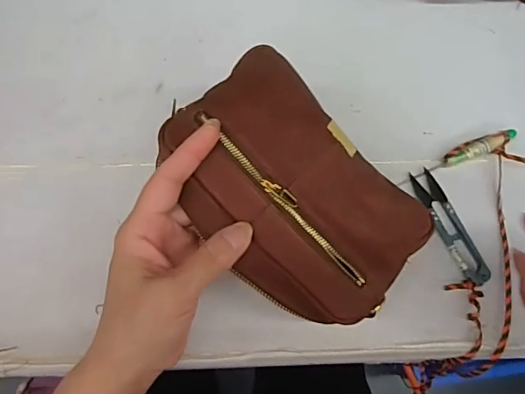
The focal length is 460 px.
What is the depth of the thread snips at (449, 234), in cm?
37.1
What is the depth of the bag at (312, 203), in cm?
31.8
